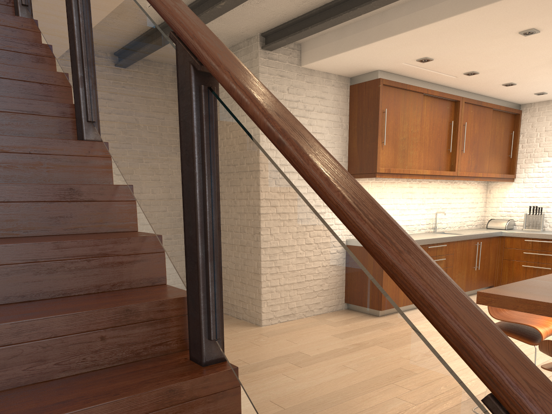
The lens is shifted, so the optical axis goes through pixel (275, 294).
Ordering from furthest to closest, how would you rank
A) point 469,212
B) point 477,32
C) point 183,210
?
point 469,212, point 477,32, point 183,210

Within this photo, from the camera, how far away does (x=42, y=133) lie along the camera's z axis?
214 cm

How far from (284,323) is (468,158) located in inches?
250

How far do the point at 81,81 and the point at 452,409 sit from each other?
2.02 m

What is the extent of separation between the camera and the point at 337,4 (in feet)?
12.9

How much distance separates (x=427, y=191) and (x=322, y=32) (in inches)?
116

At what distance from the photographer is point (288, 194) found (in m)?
1.09

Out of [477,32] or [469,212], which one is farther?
[469,212]

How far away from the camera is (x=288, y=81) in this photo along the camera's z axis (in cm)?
499

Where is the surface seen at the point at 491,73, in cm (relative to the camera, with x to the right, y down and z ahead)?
(247, -253, 538)

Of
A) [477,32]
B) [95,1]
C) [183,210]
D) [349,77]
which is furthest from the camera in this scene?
[349,77]

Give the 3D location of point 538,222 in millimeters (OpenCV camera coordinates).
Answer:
(3988, -1099, 7147)

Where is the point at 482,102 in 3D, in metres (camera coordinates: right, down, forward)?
(2.85, -2.65, 6.50)

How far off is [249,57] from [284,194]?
4.34 metres

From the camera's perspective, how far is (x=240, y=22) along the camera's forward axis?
439cm

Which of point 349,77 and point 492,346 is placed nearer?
point 492,346

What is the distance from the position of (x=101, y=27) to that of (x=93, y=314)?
1.20 metres

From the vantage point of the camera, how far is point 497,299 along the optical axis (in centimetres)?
253

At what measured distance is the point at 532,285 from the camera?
2.76m

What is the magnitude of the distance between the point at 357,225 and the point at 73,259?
1095 millimetres

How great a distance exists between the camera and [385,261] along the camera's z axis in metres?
0.84

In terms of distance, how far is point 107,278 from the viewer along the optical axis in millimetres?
1668

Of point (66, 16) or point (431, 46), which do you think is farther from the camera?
point (431, 46)
